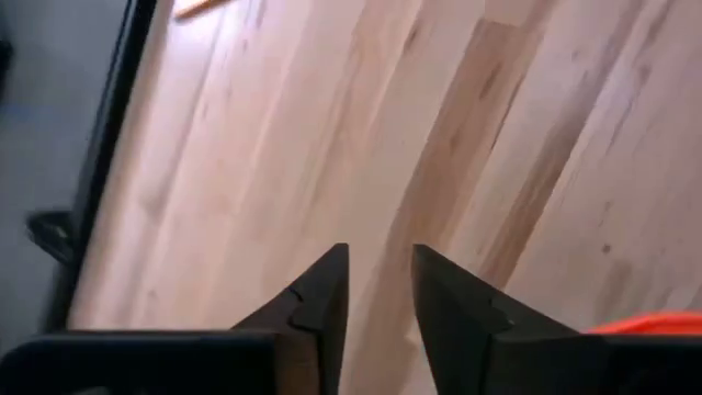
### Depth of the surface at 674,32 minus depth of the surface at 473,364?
136 millimetres

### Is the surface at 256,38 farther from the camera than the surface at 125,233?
No

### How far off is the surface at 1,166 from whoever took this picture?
1719 millimetres

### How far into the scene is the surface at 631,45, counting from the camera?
210 millimetres

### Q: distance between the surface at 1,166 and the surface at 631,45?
2417 millimetres

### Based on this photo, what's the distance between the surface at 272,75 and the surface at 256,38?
39 millimetres

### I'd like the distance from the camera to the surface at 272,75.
310 millimetres

